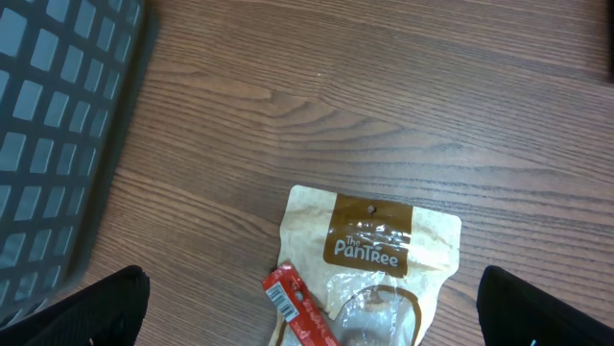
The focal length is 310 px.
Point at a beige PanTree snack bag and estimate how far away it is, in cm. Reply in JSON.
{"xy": [369, 249], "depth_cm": 27.5}
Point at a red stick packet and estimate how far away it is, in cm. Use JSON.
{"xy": [284, 286], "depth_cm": 27.8}
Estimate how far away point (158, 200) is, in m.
0.321
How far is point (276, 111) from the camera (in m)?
0.312
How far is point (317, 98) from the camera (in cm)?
30.7
